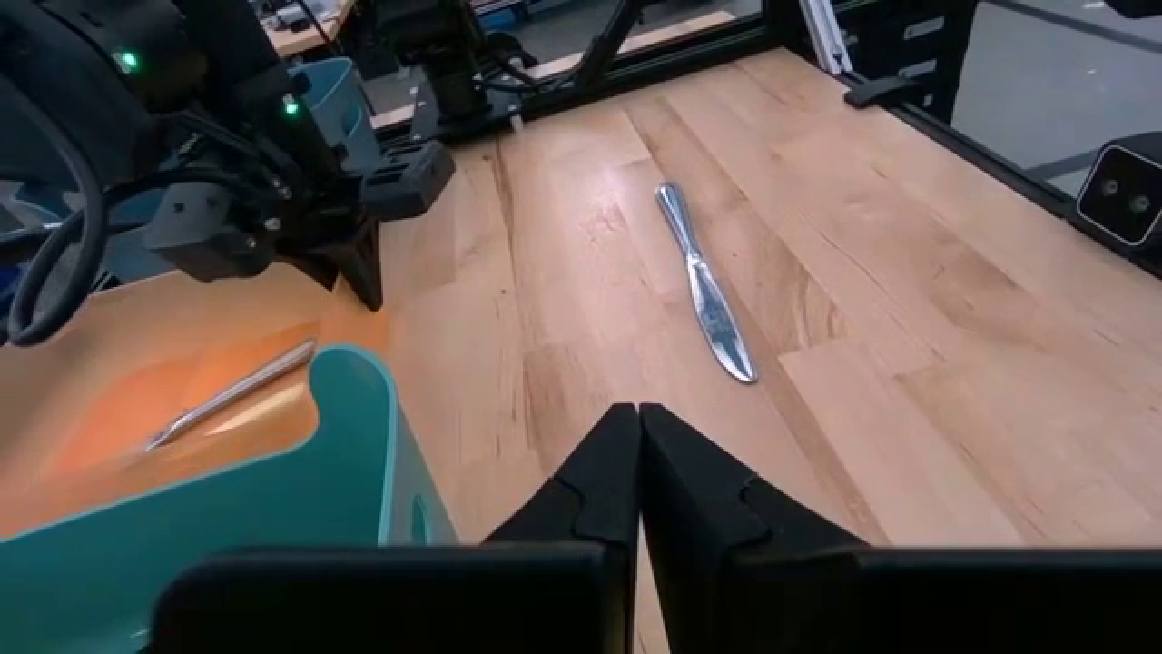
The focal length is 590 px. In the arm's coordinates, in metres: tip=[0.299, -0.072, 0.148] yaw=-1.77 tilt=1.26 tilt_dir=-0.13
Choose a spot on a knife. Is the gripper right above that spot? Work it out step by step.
Knife: pixel (719, 327)
Where the gripper would land: below the image
Gap right in the image ~ 0.039 m
Gap up in the image ~ 0.206 m
Image right, in the arm's axes = (cos(yaw), sin(yaw)) = (cos(-1.77), sin(-1.77)) = (-0.198, -0.980)
Image up, in the arm's axes = (-sin(yaw), cos(yaw)) = (0.980, -0.198)
Move = gap right * image right + gap up * image up = 0.039 * (-0.198, -0.980) + 0.206 * (0.980, -0.198) = (0.194, -0.079) m
New position = tip + move = (0.299, -0.072) + (0.194, -0.079) = (0.493, -0.151) m
Length of the move = sqrt(0.194**2 + (-0.079)**2) = 0.209 m
Lined up (within 0.02 m)? 0.209 >= 0.02, so no
